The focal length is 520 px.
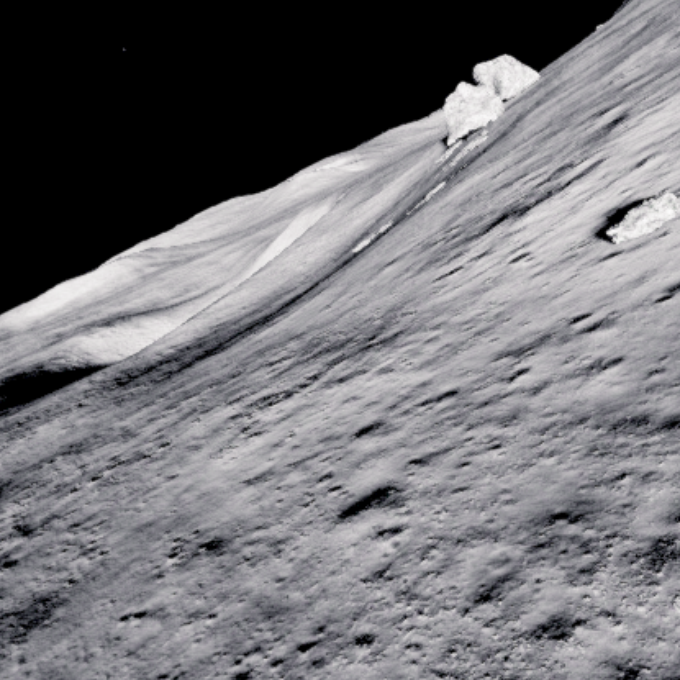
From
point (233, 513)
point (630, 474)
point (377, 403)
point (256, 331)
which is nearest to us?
point (630, 474)

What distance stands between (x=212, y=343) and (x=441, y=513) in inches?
1744

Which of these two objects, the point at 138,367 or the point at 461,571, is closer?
the point at 461,571

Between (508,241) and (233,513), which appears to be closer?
(233,513)

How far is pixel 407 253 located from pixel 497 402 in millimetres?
17484

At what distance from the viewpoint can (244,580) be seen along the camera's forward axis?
11774mm

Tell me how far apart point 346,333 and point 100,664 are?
14793mm

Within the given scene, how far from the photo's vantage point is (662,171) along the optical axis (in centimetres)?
1761

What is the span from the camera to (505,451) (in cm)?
1084

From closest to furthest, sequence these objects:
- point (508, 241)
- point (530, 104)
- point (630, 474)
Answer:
point (630, 474) → point (508, 241) → point (530, 104)

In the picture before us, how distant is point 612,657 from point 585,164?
20873mm

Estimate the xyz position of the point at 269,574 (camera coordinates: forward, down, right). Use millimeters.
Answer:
(11533, 4893, -1518)

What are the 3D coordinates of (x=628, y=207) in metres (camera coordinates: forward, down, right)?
(17.01, -4.35, 9.28)

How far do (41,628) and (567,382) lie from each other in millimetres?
14805

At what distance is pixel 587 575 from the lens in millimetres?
7674

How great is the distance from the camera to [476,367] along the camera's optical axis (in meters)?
14.4

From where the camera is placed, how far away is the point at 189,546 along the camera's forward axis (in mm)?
14410

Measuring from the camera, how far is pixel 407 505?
1105cm

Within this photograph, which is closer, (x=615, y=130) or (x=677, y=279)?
(x=677, y=279)

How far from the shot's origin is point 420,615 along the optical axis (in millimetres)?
8605

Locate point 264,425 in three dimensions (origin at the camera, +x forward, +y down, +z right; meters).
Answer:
(19.37, 3.02, -2.78)

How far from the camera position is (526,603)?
7.81 m

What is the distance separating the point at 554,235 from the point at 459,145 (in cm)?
4642
